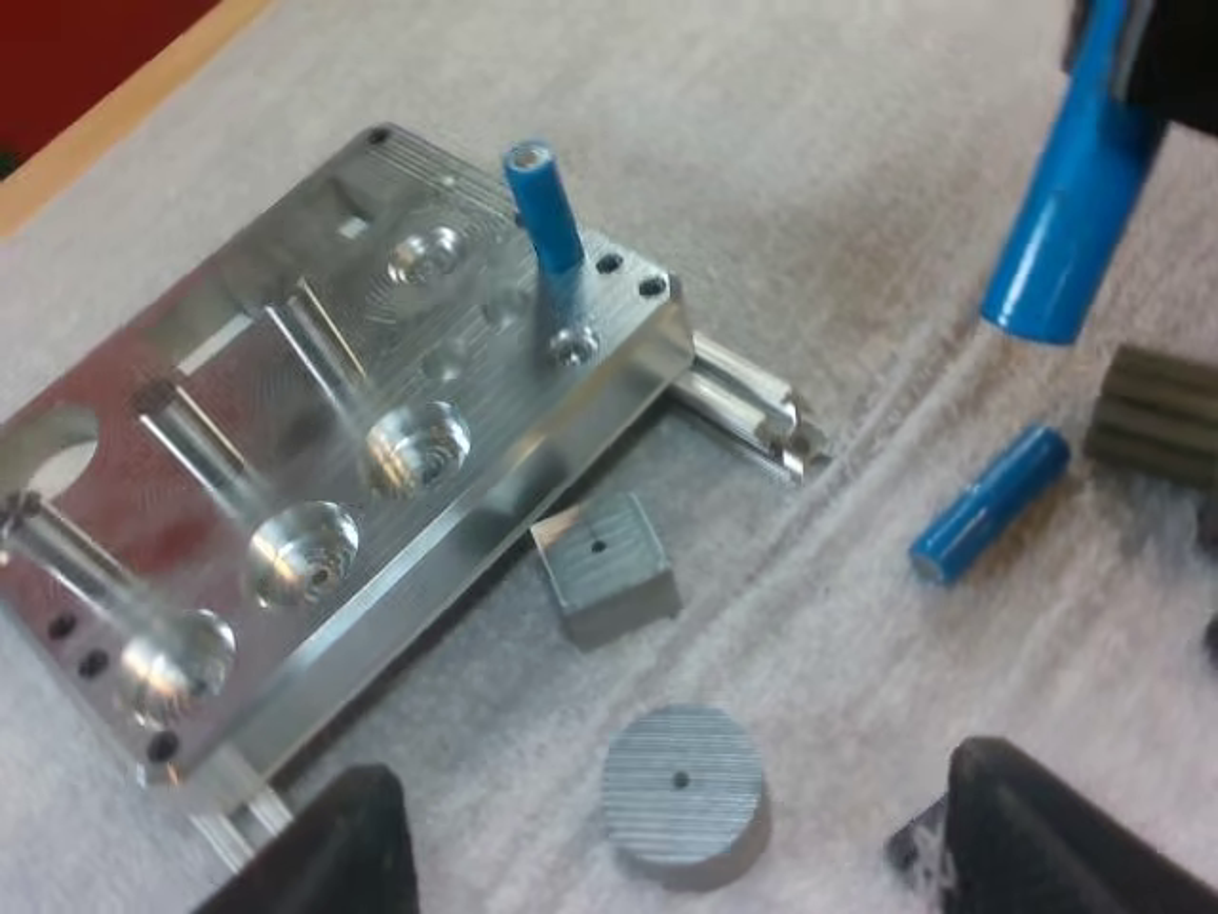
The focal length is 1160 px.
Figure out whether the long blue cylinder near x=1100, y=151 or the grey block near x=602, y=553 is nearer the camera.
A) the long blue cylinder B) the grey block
A) the long blue cylinder
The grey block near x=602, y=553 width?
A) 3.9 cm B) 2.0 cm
A) 3.9 cm
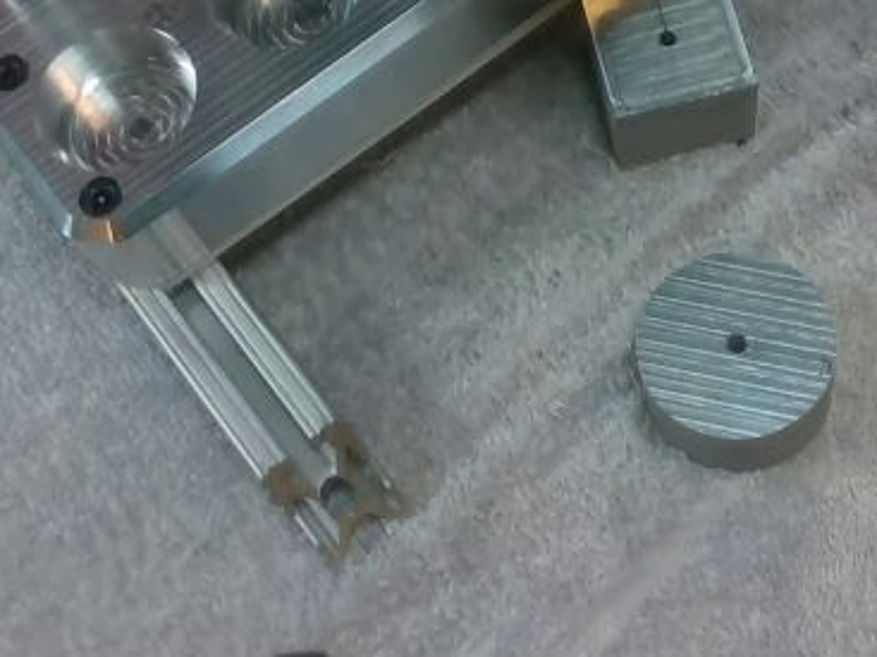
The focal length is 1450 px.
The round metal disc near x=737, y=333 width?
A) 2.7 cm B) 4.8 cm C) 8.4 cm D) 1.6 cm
B) 4.8 cm
